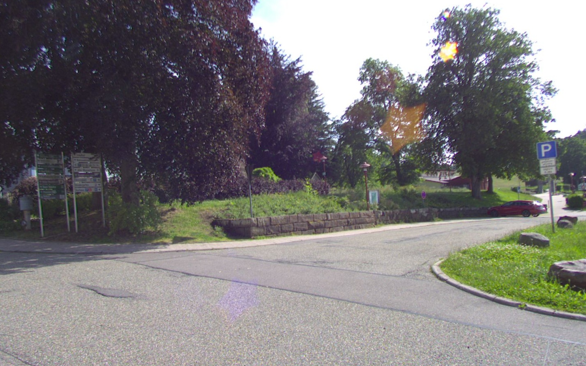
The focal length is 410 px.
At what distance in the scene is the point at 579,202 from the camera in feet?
155

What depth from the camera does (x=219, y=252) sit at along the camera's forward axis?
11.6 metres

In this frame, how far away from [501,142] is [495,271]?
38976mm

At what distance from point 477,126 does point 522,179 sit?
1224cm

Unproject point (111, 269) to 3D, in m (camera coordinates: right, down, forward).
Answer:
(-3.84, 1.77, 8.41)

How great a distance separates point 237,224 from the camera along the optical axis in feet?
50.0

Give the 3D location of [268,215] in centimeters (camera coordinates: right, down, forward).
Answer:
(-100, 130, 1685)

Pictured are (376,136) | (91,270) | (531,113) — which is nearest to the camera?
(91,270)

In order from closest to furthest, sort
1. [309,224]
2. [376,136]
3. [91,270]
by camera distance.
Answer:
[91,270] → [309,224] → [376,136]

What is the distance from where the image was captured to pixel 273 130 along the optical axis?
5909 cm

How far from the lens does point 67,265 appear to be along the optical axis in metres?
8.83

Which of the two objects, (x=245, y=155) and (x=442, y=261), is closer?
(x=442, y=261)

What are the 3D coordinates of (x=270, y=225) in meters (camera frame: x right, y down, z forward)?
(-0.88, 1.59, 15.53)

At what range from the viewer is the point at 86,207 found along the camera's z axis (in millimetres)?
18162

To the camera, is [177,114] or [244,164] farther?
[244,164]

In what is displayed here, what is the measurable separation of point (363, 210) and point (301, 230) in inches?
350

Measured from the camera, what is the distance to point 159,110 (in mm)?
13248

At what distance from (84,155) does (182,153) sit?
11.1 feet

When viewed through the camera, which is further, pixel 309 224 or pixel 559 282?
pixel 309 224

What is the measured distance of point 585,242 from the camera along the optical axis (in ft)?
33.5

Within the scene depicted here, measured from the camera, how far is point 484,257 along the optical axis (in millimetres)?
8579

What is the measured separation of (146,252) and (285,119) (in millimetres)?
52281

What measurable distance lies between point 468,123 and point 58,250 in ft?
130
